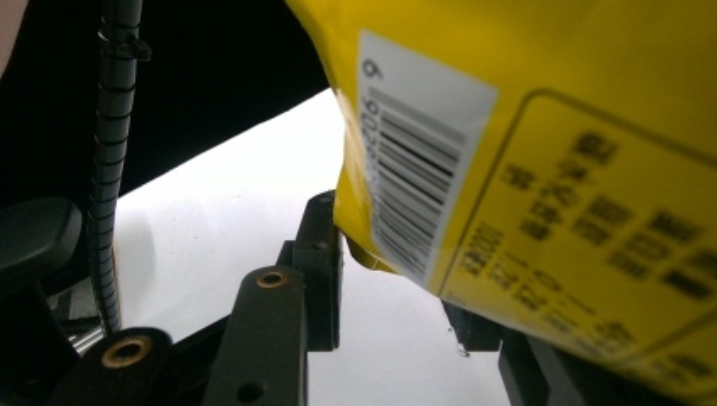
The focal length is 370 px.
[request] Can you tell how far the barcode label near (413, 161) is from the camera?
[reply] around 5.6 centimeters
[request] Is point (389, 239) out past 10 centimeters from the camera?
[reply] no
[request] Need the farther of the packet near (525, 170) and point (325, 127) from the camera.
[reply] point (325, 127)
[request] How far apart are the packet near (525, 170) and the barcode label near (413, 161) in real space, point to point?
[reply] around 1.7 centimeters
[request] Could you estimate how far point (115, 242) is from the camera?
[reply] around 33.9 centimeters
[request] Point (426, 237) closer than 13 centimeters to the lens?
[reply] yes
